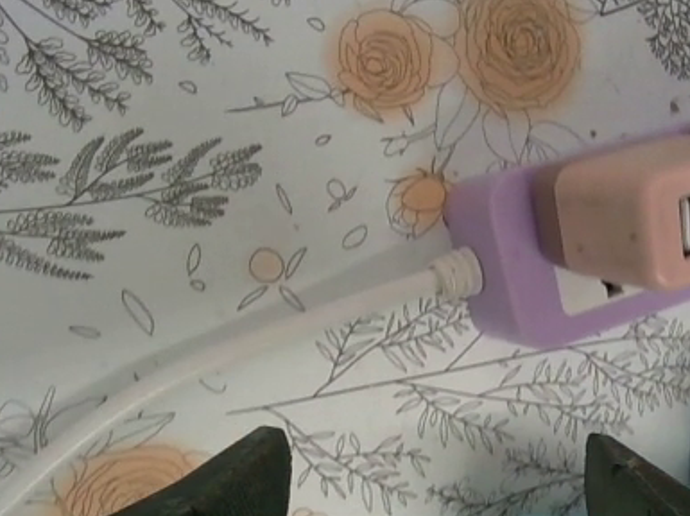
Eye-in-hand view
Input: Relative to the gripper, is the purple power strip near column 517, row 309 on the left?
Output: no
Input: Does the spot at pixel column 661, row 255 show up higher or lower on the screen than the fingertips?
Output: The spot at pixel column 661, row 255 is higher in the photo.
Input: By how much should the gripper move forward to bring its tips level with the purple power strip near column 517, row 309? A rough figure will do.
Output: The purple power strip near column 517, row 309: 5 centimeters.
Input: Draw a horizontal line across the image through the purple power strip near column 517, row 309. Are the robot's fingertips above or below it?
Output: In the image, the robot's fingertips are below the purple power strip near column 517, row 309.
